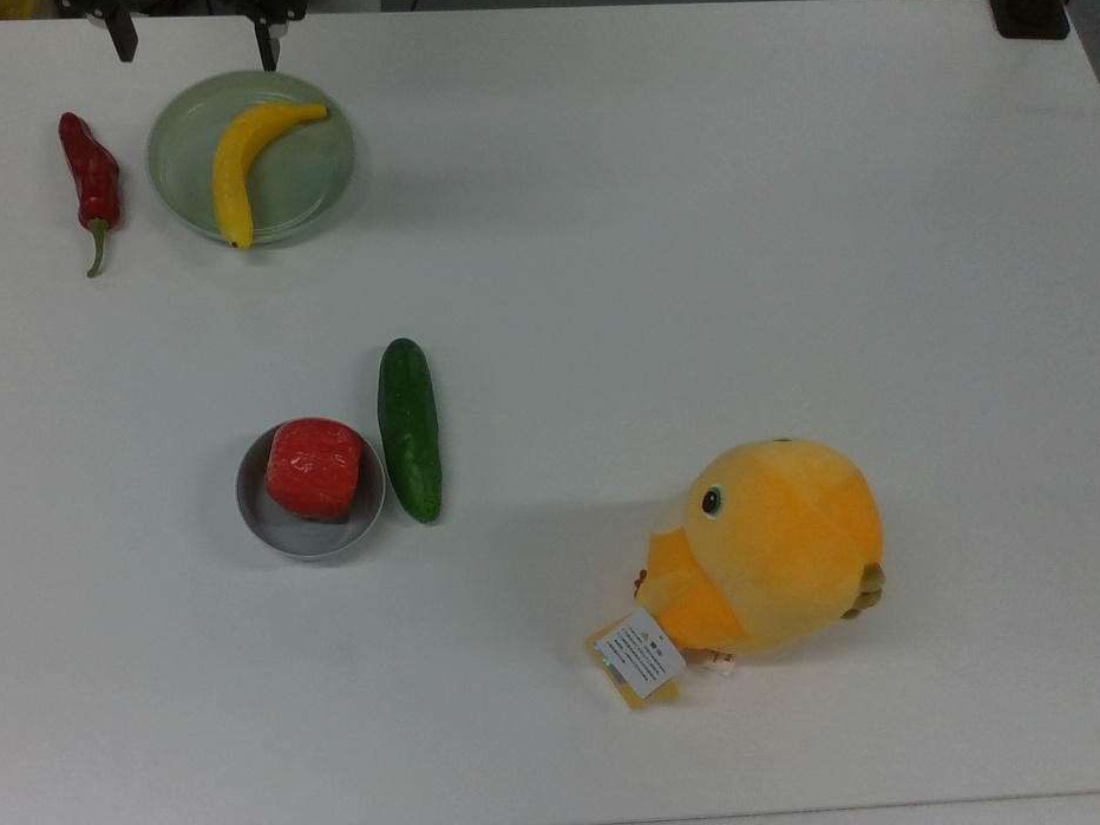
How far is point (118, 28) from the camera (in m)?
0.644
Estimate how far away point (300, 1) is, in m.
0.608
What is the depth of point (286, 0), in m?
0.602
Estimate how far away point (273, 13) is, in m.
0.619
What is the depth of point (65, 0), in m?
0.623
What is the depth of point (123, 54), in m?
0.662
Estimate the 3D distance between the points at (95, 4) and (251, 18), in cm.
9.5
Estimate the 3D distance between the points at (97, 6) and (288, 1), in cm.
11.8
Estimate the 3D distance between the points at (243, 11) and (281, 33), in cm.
3.3
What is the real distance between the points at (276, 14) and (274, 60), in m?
0.038
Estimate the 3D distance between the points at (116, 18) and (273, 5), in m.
0.102
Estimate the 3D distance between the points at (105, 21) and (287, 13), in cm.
11.6
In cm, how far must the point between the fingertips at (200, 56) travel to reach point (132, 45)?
4.3
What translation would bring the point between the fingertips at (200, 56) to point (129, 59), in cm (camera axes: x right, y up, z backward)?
-4.4, -0.3, 0.3
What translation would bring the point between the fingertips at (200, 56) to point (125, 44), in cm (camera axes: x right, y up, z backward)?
-4.4, 0.4, 1.1
